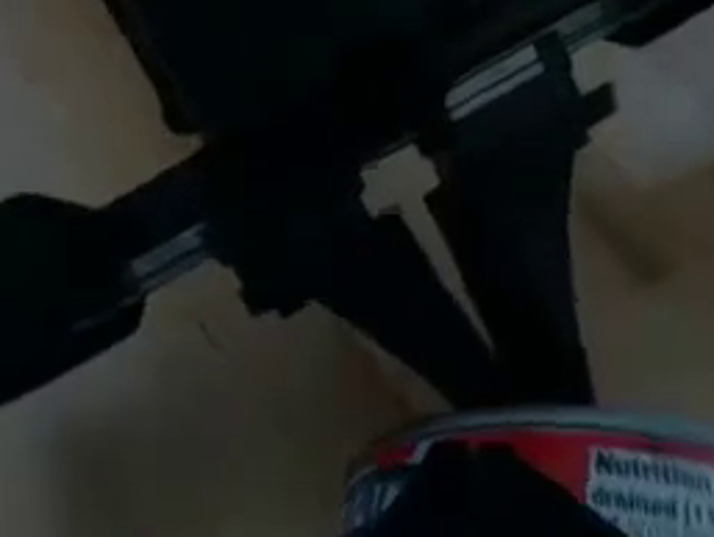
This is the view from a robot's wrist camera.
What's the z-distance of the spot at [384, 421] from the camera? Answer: approximately 20.7 cm
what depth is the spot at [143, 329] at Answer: approximately 22.4 cm
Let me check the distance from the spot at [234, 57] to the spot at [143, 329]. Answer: approximately 10.2 cm
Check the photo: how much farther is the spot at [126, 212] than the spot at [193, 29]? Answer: approximately 2.1 cm
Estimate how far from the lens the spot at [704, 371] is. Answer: approximately 21.4 cm
